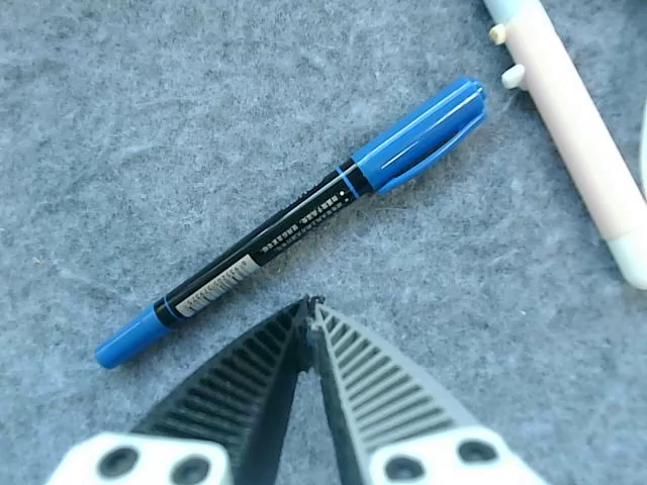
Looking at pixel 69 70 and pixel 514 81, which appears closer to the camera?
pixel 514 81

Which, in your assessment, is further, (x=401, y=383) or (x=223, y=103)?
(x=223, y=103)

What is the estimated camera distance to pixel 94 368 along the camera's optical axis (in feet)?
0.493

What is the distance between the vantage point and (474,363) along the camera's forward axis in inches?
5.10

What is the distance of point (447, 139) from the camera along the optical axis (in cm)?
12.8

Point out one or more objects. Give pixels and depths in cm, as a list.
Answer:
- white pen (576,121): 12.6 cm
- blue marker (304,216): 13.3 cm

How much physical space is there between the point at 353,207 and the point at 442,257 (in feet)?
0.099

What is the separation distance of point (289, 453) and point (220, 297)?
0.168 feet

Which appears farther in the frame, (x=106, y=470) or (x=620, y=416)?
(x=620, y=416)

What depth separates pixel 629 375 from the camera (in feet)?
0.401

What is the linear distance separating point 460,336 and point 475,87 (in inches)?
2.73

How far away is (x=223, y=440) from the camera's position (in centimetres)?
8.2

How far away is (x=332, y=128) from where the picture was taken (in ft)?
0.469

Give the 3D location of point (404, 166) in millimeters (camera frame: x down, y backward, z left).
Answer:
(-22, -129, -23)

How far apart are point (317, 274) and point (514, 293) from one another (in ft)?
0.186

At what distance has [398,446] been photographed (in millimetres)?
74

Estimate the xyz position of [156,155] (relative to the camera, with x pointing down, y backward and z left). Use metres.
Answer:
(-0.029, -0.153, 0.055)

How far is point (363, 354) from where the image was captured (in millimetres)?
106
